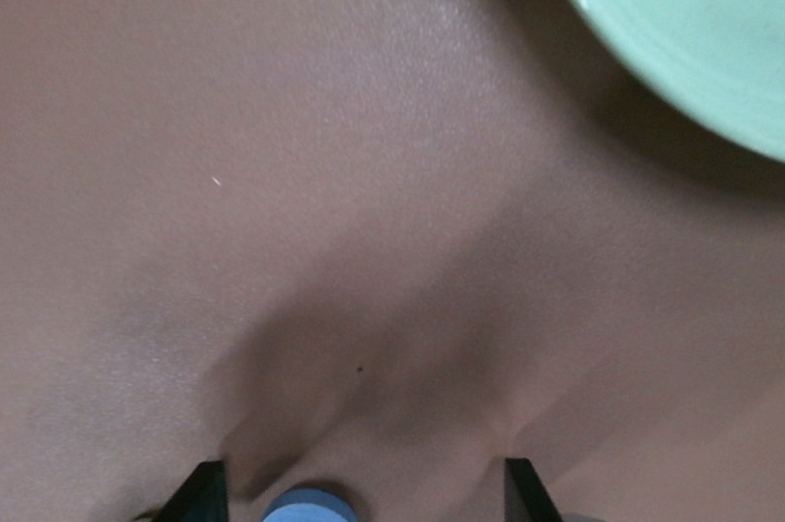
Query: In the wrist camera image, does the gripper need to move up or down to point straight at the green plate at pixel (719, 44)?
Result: up
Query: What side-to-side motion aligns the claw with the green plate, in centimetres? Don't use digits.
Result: nine centimetres to the right
